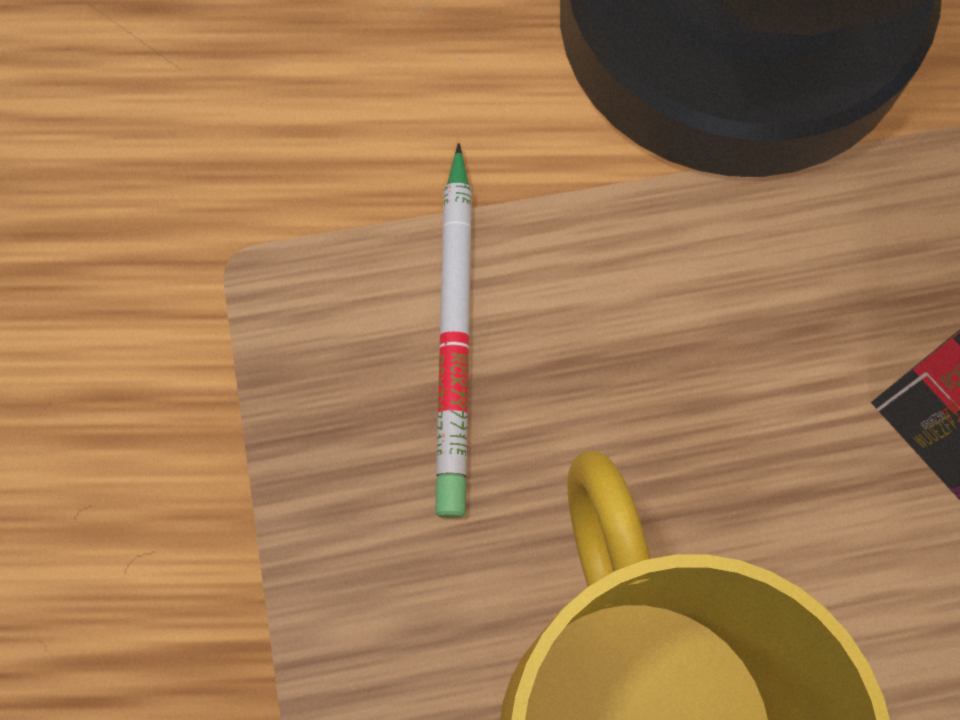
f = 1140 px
I'd like to know the distance between the surface at (487, 273) and the pen at (454, 344). In cm, please. Digits only. Answer: 3.3
If I drew a straight line from the mug at (681, 633) to the surface at (825, 667), how long would it be? In cm, please. Digits only. Answer: 8.1
As seen in the photo, which lies farther from the camera: the surface at (825, 667) or the mug at (681, 633)? Answer: mug at (681, 633)
